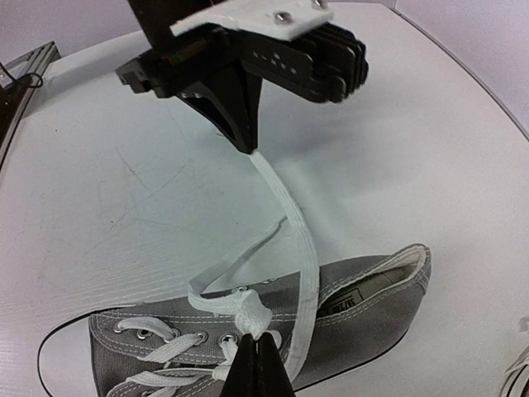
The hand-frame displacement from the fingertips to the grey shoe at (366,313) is 0.057 m to the right, 0.030 m down and 0.035 m forward.
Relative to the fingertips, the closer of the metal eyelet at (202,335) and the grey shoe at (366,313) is the metal eyelet.
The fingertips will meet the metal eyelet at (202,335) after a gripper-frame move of 0.030 m to the left, 0.033 m down and 0.026 m forward.
